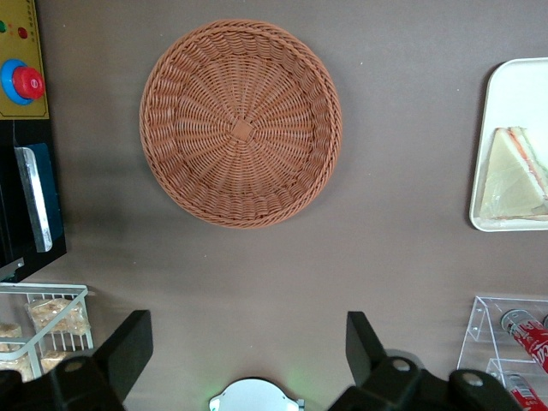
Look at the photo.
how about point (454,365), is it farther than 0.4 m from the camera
yep
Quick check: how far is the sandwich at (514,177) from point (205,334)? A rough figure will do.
~0.60 m
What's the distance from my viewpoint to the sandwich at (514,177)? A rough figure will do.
~0.48 m
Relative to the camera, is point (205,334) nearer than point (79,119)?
nope
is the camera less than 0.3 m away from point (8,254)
nope
